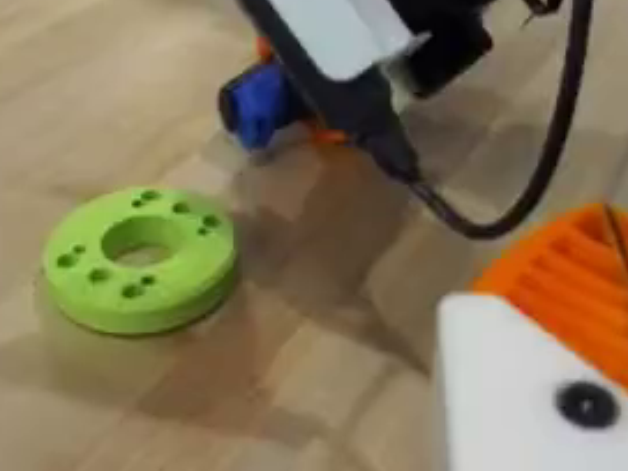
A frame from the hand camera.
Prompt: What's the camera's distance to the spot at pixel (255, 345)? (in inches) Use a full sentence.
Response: The camera sees the spot at pixel (255, 345) at a depth of 15.2 in.

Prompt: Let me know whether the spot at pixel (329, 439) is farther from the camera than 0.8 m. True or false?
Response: False.

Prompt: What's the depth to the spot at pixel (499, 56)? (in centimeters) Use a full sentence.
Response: Seen from the camera, the spot at pixel (499, 56) lies at a depth of 60.0 cm.

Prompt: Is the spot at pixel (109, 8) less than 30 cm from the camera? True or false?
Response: False.

